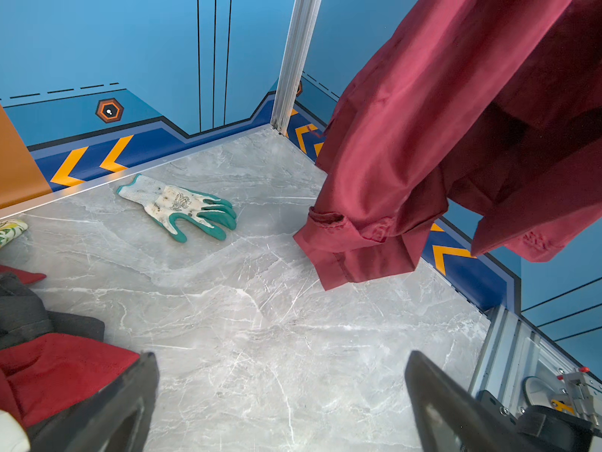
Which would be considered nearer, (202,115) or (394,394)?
(394,394)

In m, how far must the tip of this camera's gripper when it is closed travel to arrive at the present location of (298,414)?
0.33

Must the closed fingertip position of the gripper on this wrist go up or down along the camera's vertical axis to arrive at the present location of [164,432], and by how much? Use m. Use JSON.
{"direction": "down", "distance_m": 0.189}

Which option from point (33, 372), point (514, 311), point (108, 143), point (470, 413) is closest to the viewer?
point (470, 413)

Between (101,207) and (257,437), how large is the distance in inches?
17.44

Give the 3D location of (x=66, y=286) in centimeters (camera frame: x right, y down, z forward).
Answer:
(-35.3, 8.5, 35.6)

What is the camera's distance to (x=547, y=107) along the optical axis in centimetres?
22.6

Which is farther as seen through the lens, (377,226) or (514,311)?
(514,311)

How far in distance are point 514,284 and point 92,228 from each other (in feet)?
2.76

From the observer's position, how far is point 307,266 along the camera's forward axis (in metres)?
0.51

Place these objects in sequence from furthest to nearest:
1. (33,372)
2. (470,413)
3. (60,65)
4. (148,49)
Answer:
1. (148,49)
2. (60,65)
3. (33,372)
4. (470,413)

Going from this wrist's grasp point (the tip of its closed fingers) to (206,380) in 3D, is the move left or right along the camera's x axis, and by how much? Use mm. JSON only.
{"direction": "left", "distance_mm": 126}

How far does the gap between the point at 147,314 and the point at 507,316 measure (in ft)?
2.36

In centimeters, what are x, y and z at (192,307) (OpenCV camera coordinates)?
(-17.5, 12.2, 39.5)

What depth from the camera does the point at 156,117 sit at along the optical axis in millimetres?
514

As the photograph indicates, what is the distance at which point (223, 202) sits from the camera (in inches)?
20.15

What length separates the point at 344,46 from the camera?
1.934 feet

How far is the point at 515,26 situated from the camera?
16.2cm

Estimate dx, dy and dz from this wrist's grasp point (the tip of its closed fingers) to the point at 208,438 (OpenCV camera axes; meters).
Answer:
(-0.110, 0.201, 0.220)

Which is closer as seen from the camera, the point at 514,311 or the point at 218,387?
the point at 218,387

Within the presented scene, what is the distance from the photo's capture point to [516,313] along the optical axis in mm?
596

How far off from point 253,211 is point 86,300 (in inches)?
12.42

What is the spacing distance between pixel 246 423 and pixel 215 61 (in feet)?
2.05

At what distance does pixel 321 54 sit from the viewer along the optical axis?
2.077 feet

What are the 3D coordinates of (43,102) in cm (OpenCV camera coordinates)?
(-40.4, -18.1, 36.3)

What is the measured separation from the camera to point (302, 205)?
60.0 centimetres

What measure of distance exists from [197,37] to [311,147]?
1.321 ft
